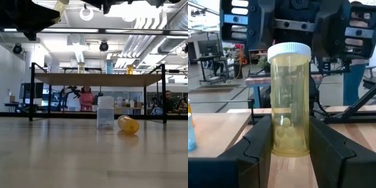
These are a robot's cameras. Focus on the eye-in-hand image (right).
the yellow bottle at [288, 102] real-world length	6.2cm
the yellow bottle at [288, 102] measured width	2.3cm
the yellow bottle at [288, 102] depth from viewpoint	10.2cm
